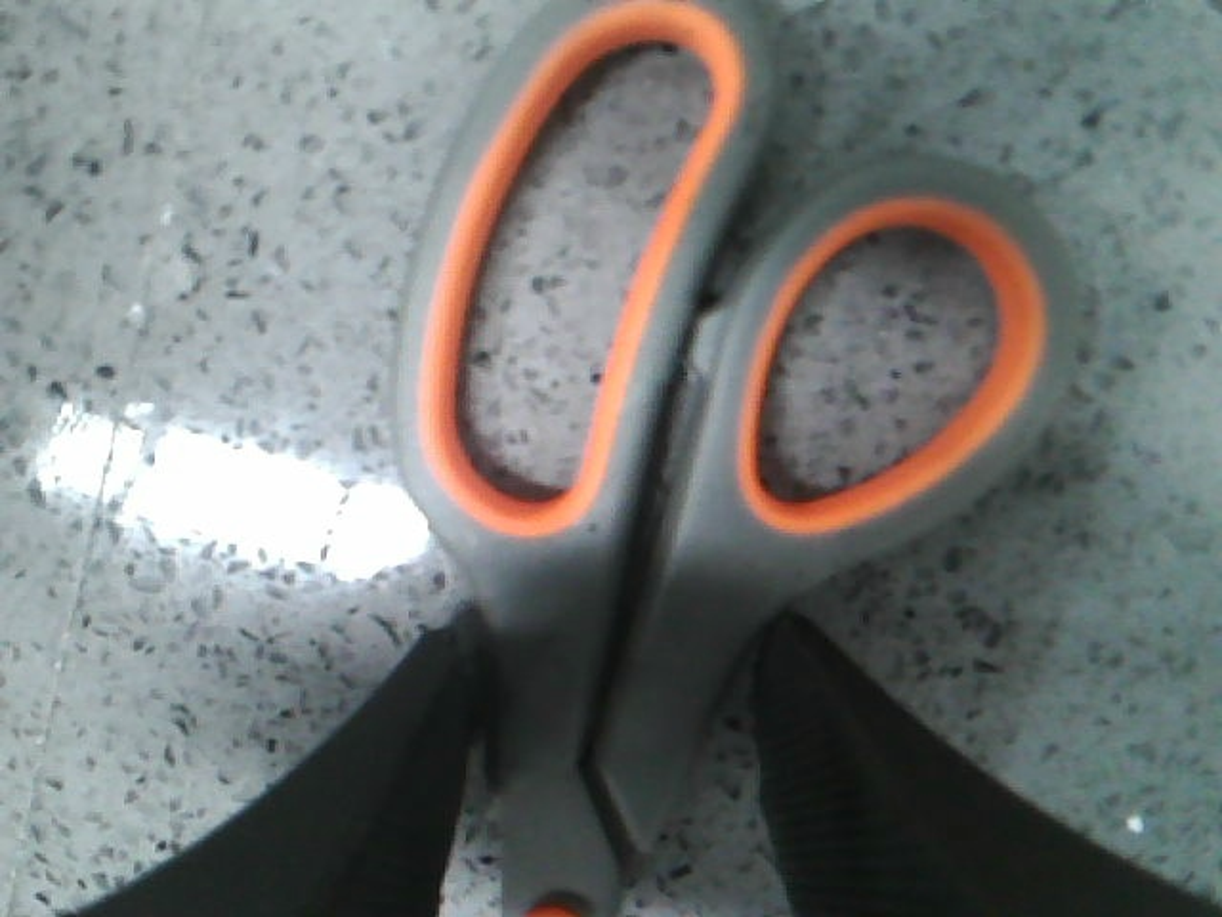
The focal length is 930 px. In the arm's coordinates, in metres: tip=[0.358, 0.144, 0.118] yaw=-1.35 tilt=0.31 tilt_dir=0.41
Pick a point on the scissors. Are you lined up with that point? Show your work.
Scissors: at (631, 587)
Going straight down, the gripper lands at: (623, 692)
Offset right in the picture: about 0.001 m
Offset up in the picture: about 0.013 m
Picture right, in the arm's axes = (cos(yaw), sin(yaw)) = (cos(-1.35), sin(-1.35)) = (0.219, -0.976)
Picture up, in the arm's axes = (-sin(yaw), cos(yaw)) = (0.976, 0.219)
Move = offset right * picture right + offset up * picture up = 0.001 * (0.219, -0.976) + 0.013 * (0.976, 0.219) = (0.013, 0.002) m
Target = tip + move = (0.358, 0.144) + (0.013, 0.002) = (0.371, 0.146) m
Distance to move = sqrt(0.013^2 + 0.002^2) = 0.013 m
Lined up (within 0.02 m)? 0.013 < 0.02, so yes
